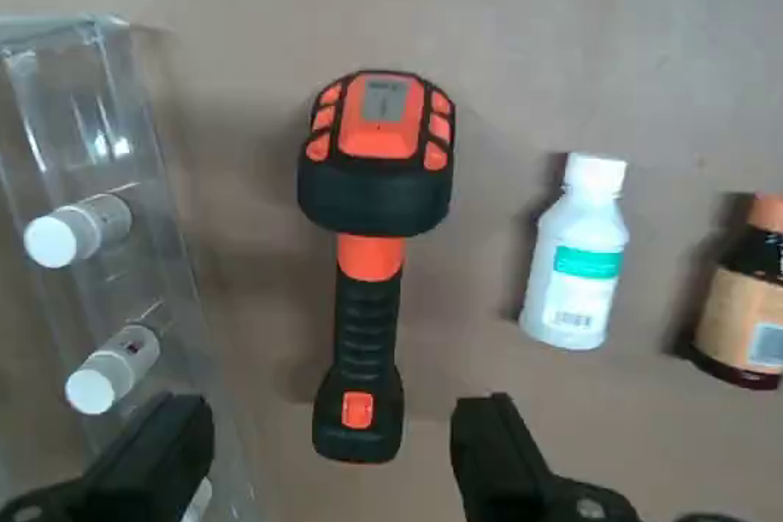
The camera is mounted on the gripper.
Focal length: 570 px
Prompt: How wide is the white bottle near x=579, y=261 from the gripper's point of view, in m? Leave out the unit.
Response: 0.041

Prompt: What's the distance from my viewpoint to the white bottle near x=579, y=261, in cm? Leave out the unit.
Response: 28.5

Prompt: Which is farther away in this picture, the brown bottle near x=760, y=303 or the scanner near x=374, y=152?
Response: brown bottle

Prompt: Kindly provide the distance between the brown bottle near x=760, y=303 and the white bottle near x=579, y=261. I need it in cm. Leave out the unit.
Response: 9.6

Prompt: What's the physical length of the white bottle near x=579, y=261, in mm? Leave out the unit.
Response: 99

